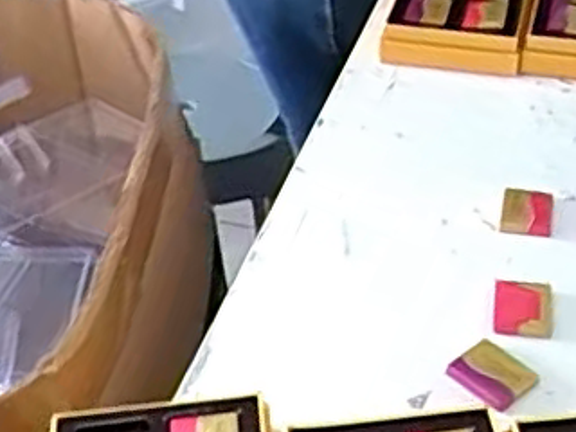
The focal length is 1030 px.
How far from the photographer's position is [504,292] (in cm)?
59.3

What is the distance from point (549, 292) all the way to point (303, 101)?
0.49m

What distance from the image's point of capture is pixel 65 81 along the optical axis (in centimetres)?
99.4

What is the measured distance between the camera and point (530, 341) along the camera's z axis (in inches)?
22.26

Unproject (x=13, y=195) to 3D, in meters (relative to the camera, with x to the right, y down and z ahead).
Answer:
(-0.223, -0.016, 0.859)

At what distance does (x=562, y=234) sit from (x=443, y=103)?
0.17 metres

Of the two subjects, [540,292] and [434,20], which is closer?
[540,292]

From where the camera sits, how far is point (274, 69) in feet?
3.41

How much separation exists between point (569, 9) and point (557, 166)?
17.0 cm

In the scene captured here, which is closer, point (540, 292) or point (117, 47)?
point (540, 292)

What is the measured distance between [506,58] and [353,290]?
0.26 meters

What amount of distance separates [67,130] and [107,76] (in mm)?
73

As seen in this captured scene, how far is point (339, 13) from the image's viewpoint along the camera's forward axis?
100.0 centimetres

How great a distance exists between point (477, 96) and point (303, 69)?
27.1 centimetres

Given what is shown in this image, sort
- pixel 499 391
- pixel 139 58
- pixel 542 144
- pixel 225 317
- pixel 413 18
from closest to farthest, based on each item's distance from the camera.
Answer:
pixel 499 391 < pixel 225 317 < pixel 542 144 < pixel 413 18 < pixel 139 58

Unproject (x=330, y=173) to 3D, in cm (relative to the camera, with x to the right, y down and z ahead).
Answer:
(2.8, -2.8, 69.1)

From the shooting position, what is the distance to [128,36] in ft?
3.03

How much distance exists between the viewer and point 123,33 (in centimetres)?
92.9

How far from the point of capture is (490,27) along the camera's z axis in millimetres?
782

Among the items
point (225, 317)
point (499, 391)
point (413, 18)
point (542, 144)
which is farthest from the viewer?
point (413, 18)

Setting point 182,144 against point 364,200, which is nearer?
point 364,200

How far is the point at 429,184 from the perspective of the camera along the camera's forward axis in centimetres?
68.1

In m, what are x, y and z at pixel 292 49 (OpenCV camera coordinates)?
(0.005, -0.159, 1.003)
